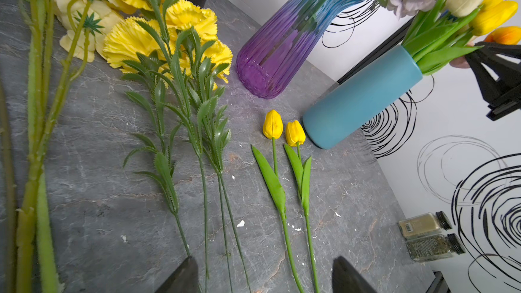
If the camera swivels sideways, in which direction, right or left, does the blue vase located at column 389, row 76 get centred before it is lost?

Right.

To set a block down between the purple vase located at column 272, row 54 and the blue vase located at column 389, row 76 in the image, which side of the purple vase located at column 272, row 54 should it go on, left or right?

Right.

